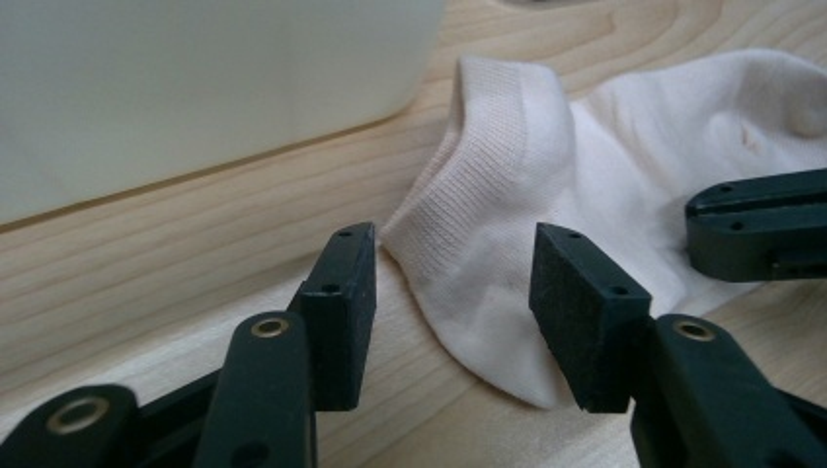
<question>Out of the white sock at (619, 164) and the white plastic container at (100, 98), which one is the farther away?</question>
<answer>the white sock</answer>
